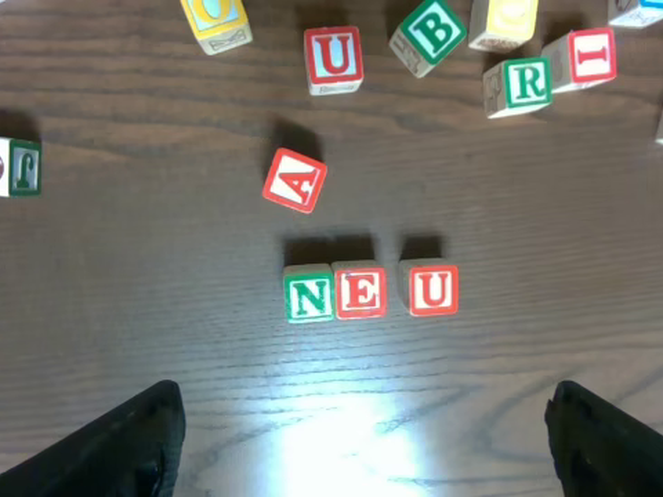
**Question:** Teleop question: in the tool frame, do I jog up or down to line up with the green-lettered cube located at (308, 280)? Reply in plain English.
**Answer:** It's down.

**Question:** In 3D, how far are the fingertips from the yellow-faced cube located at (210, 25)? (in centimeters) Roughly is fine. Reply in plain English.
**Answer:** I estimate 22 centimeters.

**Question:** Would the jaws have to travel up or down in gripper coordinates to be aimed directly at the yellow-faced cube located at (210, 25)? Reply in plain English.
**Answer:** The gripper should go up.

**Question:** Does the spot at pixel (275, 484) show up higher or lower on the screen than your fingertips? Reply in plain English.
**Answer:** In the shot, the spot at pixel (275, 484) appears lower than the fingertips.

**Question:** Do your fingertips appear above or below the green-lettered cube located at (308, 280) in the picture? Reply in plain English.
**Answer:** The fingertips appear below the green-lettered cube located at (308, 280) in the picture.

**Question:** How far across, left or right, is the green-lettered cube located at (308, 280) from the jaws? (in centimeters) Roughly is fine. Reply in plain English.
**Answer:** Roughly 3 centimeters to the left.

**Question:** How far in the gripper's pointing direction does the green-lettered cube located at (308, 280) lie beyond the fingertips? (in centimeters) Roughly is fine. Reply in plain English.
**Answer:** Close to 16 centimeters.

